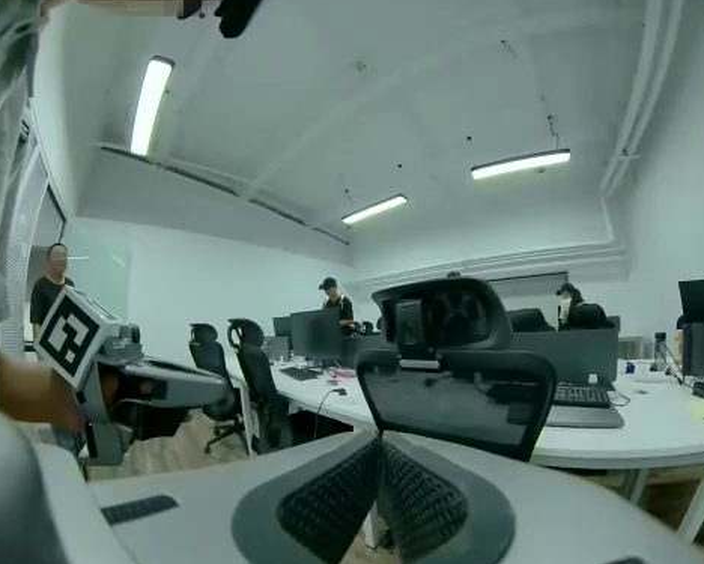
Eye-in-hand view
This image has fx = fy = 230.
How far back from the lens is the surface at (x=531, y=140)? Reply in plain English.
Close to 7.7 feet.
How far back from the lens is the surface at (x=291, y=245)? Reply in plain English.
Close to 14.9 feet.
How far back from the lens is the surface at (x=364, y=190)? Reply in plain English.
Close to 13.3 feet.
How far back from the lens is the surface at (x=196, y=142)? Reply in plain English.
Close to 8.8 feet.
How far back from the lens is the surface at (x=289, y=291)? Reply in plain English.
Close to 14.0 feet.
